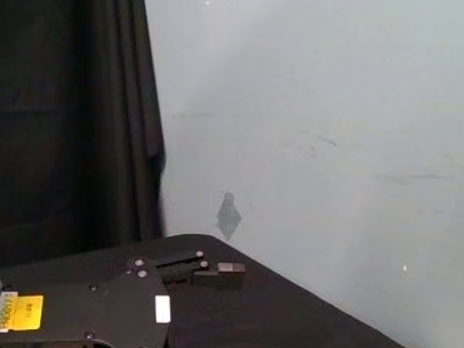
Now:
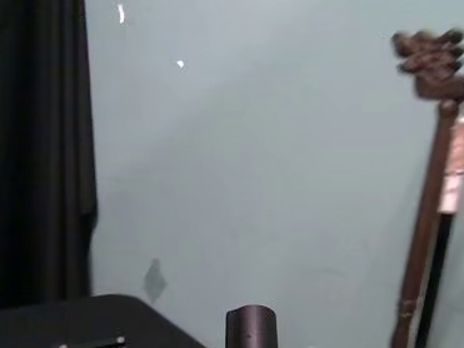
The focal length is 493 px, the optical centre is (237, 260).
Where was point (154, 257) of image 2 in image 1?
[226, 190]
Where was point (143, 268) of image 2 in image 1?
[215, 204]
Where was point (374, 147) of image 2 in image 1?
out of view
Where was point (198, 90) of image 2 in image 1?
out of view
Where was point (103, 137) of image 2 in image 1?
[164, 71]
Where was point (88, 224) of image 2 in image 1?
[156, 167]
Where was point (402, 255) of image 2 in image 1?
out of view
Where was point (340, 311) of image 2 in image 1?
[440, 222]
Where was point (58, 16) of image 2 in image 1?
out of view
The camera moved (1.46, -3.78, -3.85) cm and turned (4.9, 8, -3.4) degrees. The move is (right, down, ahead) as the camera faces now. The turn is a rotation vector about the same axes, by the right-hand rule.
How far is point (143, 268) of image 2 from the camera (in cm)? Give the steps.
In image 1: (215, 204)
Lens distortion: small
With the camera's turn undone = (215, 204) rotated by (-4.9, -8, 3.4) degrees = (148, 243)
Parallax in y = 243 - 268 = -25 px
Pixels from centre = 243 - 260 = -17 px
Depth = (focal length · move down - pixels from centre · move ahead) / parallax = (493 · (-3.78) - (-17) · (-3.85)) / (-25) = (-1863.54 - 65.45) / (-25) = -1928.99 / (-25) = 77.2 cm
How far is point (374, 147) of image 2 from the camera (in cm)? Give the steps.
In image 1: out of view, so can't triangulate
Depth ≈ 45.2 cm
